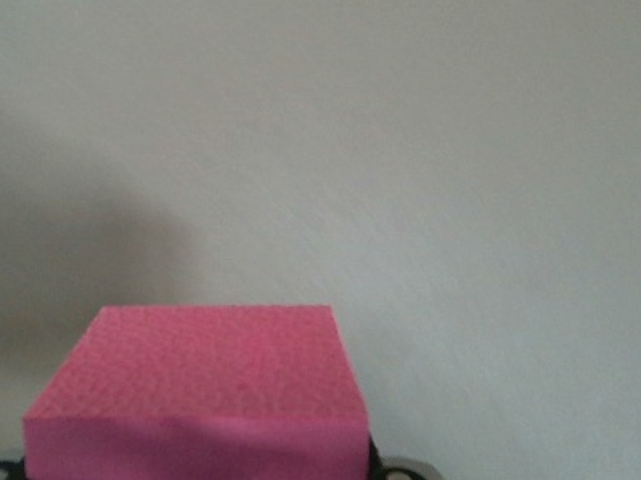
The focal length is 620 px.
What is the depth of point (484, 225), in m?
0.259
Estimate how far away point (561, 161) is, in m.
0.263
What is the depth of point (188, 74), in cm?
22.9
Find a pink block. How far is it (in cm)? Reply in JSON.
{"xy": [200, 432], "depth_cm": 11.1}
